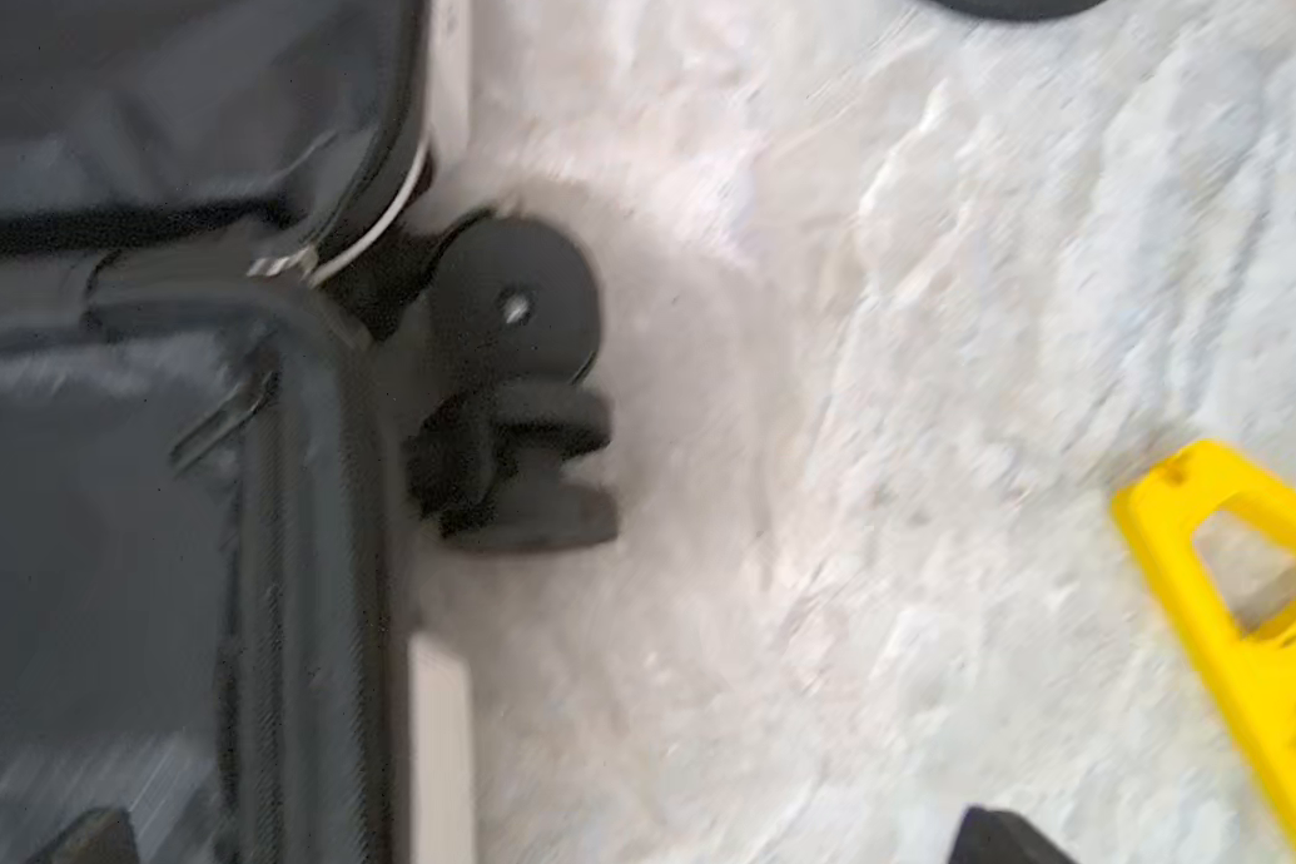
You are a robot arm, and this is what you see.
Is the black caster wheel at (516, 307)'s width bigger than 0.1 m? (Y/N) N
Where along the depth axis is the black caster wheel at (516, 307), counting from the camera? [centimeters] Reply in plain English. The depth of the black caster wheel at (516, 307) is 28.6 cm.
